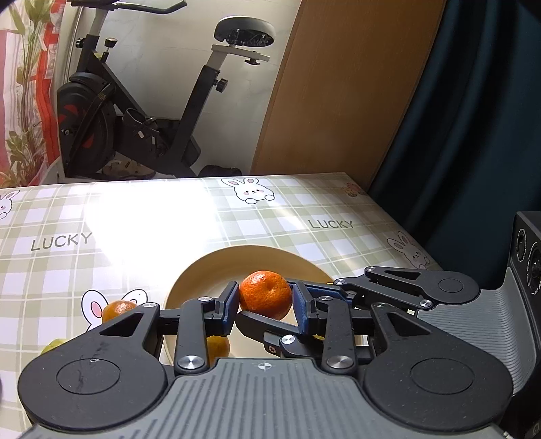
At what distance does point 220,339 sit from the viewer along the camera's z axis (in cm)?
18.1

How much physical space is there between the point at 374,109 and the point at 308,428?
60.7 cm

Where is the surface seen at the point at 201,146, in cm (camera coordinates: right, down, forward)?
(-33.0, -42.3, 123.8)

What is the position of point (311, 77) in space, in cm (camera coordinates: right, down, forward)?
(10.0, -32.4, 47.0)

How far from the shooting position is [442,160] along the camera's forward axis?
17.36 inches

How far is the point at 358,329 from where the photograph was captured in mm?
95

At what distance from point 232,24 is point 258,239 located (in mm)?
644

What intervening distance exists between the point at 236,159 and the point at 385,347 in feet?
4.370

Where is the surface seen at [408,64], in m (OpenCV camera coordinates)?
(0.325, -0.369, 0.412)

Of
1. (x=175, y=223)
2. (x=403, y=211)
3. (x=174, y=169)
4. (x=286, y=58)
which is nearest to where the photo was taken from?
(x=175, y=223)

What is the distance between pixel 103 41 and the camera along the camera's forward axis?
25.51 inches

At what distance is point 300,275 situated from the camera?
0.288m

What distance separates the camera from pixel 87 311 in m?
0.194

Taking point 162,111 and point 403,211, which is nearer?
point 403,211

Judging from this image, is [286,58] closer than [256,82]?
Yes

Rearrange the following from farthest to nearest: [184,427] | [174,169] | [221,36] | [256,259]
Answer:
[174,169]
[221,36]
[256,259]
[184,427]

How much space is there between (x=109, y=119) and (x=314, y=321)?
3.622 ft

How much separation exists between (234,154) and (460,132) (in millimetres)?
1096

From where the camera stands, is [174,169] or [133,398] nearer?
[133,398]

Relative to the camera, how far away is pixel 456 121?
1.276ft

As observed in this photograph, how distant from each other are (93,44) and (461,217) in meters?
1.318

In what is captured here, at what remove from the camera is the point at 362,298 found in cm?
15.2

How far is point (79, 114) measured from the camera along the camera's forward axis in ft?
2.619
